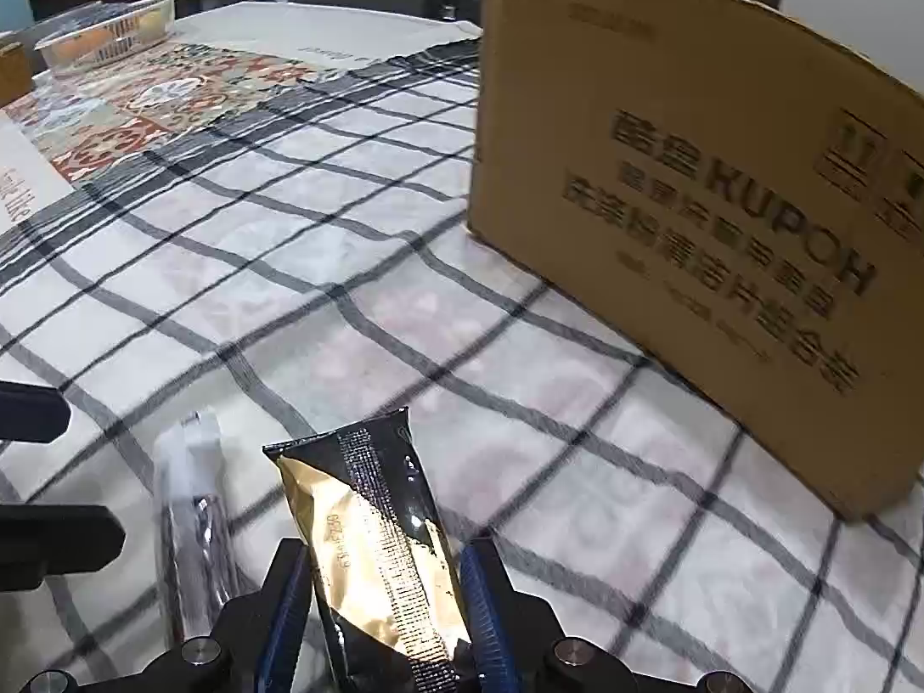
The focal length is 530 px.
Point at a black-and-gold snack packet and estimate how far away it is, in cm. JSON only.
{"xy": [357, 492], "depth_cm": 12.7}
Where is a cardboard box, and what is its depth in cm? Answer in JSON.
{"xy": [762, 208], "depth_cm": 12.6}
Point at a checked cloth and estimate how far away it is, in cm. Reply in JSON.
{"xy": [285, 269], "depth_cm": 24.5}
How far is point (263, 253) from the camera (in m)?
0.254
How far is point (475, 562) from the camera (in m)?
0.109
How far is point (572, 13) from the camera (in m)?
0.134
